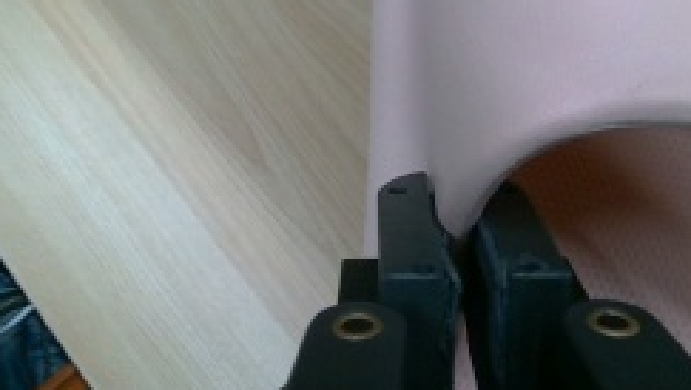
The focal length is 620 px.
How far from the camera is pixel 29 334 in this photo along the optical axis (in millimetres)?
320

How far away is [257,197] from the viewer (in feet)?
0.963

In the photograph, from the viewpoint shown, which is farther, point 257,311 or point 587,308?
point 257,311

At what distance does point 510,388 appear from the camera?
0.264 feet

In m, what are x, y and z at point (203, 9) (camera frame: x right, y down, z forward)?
(-0.070, -0.093, 0.312)

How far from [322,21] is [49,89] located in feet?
0.456

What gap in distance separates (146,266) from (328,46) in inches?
5.30

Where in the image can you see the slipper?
[672,52]

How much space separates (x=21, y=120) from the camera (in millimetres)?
313

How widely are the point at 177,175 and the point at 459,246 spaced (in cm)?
21.9

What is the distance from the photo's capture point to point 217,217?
29.4 cm

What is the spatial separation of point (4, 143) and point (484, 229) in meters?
0.290

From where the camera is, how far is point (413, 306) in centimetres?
8.0

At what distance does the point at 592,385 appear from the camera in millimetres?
63

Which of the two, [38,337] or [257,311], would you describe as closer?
[257,311]

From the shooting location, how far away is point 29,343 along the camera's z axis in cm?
32.0

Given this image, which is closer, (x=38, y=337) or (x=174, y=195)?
(x=174, y=195)

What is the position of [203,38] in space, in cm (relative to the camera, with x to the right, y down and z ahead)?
(-7.0, -7.8, 31.0)
